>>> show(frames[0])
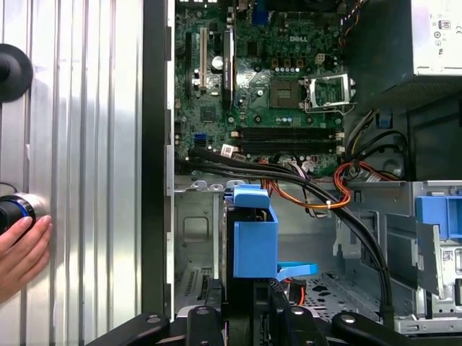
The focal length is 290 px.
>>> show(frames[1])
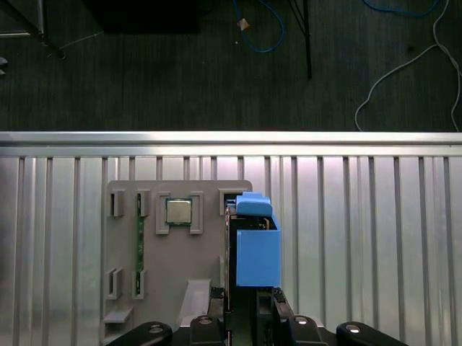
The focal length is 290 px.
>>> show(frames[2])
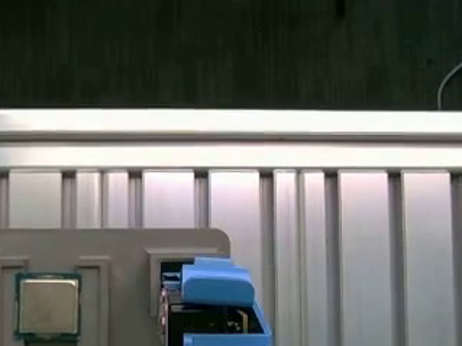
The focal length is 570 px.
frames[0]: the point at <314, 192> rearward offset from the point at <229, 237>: 21 centimeters.
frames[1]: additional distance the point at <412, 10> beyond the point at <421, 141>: 88 centimeters.
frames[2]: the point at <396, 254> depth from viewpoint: 36 centimeters.
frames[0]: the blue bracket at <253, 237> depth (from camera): 13 centimeters.
